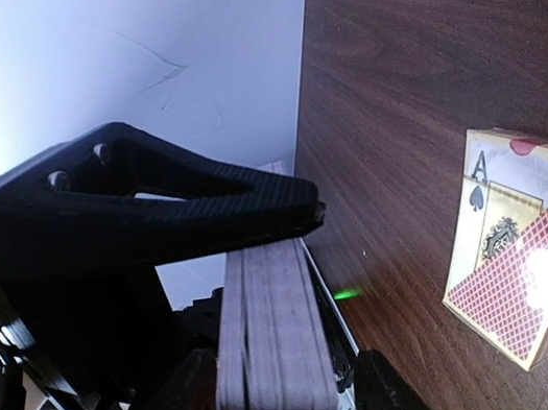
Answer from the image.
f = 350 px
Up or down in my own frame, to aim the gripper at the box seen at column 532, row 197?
up

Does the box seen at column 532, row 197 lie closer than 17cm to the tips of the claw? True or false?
true

